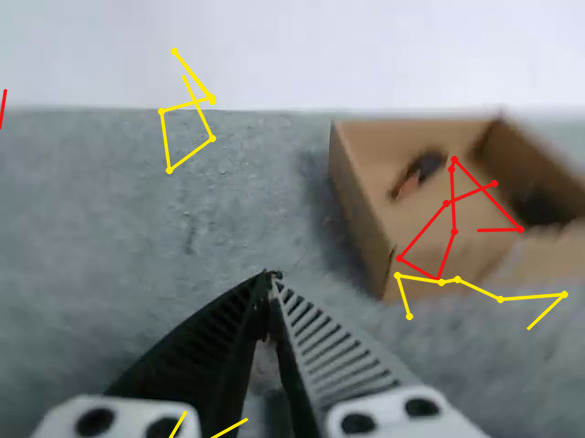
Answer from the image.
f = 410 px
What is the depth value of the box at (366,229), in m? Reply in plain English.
The box at (366,229) sits about 0.276 metres away.

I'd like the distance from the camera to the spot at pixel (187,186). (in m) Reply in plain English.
0.356 metres, roughly.

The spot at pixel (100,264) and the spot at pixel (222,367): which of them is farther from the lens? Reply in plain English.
The more distant is the spot at pixel (100,264).

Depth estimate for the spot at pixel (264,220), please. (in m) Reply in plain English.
Looks like 0.323 metres.

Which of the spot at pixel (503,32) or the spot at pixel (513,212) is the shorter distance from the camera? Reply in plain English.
The spot at pixel (513,212).

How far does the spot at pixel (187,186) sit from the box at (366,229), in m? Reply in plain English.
They're about 0.166 metres apart.

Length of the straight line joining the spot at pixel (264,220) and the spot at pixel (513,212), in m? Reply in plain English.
It's about 0.193 metres.

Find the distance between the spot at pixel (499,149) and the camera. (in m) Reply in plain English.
Close to 0.353 metres.

